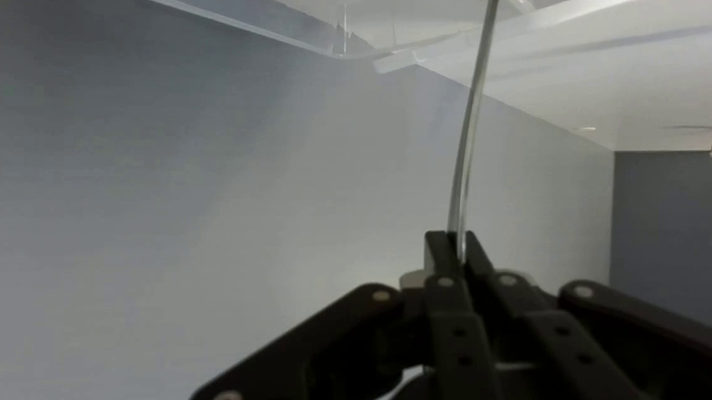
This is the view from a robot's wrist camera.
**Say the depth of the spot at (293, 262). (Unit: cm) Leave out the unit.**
59.4

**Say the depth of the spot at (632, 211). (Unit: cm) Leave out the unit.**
250.8

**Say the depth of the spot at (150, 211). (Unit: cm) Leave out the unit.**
45.4

